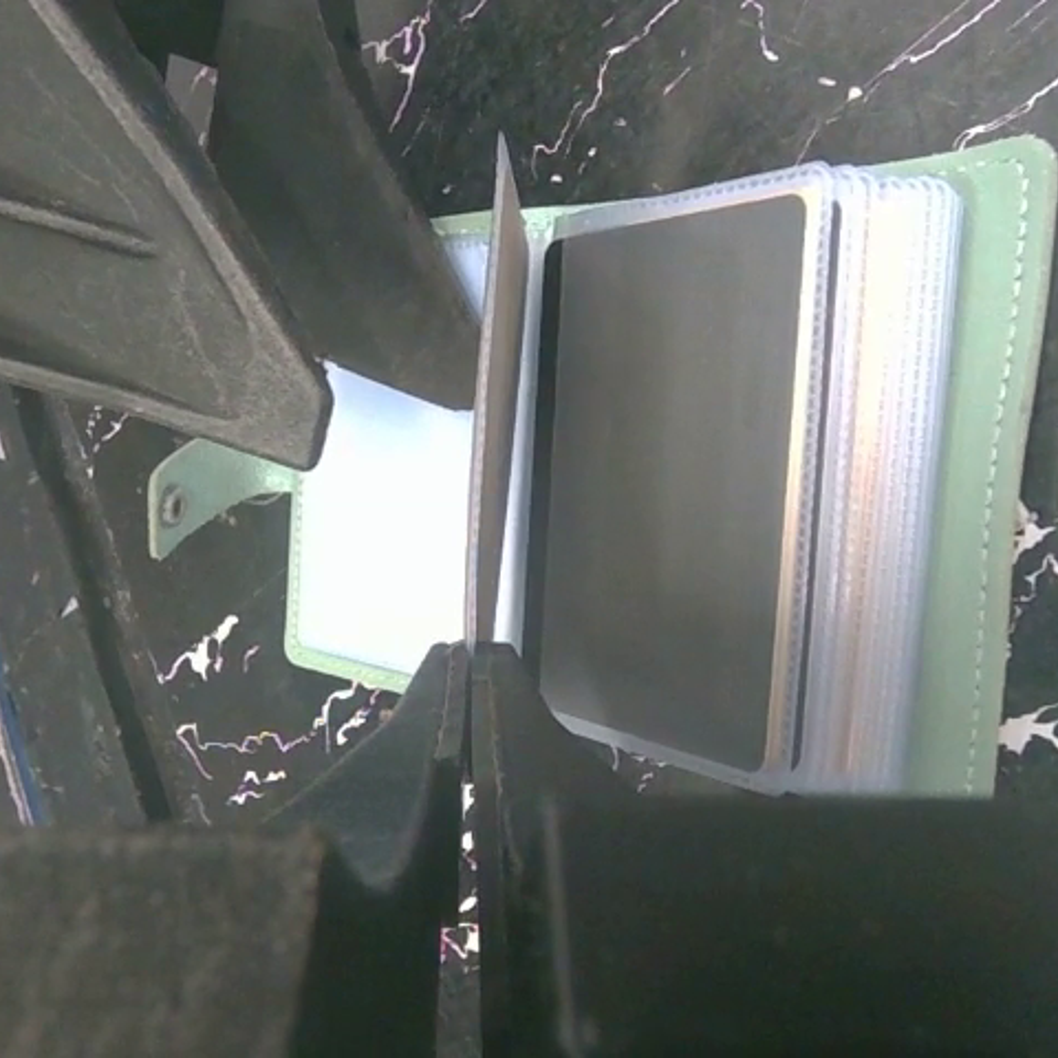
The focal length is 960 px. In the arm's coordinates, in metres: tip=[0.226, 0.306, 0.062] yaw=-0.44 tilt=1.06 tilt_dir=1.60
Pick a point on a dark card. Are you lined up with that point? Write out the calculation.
Dark card: at (673, 463)
Where the gripper would land if lowered straight down: (561, 648)
Error right in the picture ≈ 0.022 m
Error up in the picture ≈ 0.031 m
Picture right, in the arm's axes = (cos(yaw), sin(yaw)) = (cos(-0.44), sin(-0.44)) = (0.905, -0.426)
Picture up, in the arm's axes = (-sin(yaw), cos(yaw)) = (0.426, 0.905)
Move = error right × picture right + error up × picture up = 0.022 × (0.905, -0.426) + 0.031 × (0.426, 0.905) = (0.033, 0.019) m
Target = tip + move = (0.226, 0.306) + (0.033, 0.019) = (0.259, 0.325) m
Distance to move = √(0.033² + 0.019²) = 0.038 m
Lined up (within 0.02 m)? 0.038 ≥ 0.02, so no
